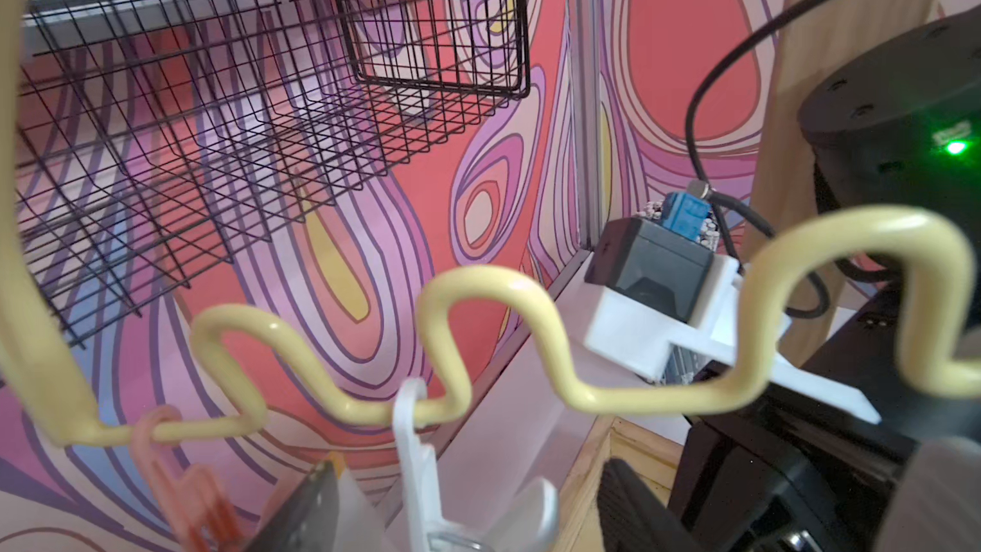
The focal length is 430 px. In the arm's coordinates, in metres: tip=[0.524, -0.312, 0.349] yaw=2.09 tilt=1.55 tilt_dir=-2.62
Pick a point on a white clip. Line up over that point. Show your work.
White clip: pixel (451, 531)
Going straight down, the gripper lands at: (469, 485)
Gap right in the image ≈ -0.006 m
Gap up in the image ≈ -0.004 m
Image right, in the arm's axes = (cos(yaw), sin(yaw)) = (cos(2.09), sin(2.09)) = (-0.496, 0.868)
Image up, in the arm's axes = (-sin(yaw), cos(yaw)) = (-0.868, -0.496)
Move = gap right × image right + gap up × image up = -0.006 × (-0.496, 0.868) + (-0.004) × (-0.868, -0.496) = (0.006, -0.003) m
New position = tip + move = (0.524, -0.312) + (0.006, -0.003) = (0.530, -0.315) m
Distance to move = √(0.006² + (-0.003)²) = 0.007 m
Lined up to begin with (within 0.02 m)? 0.007 < 0.02, so yes
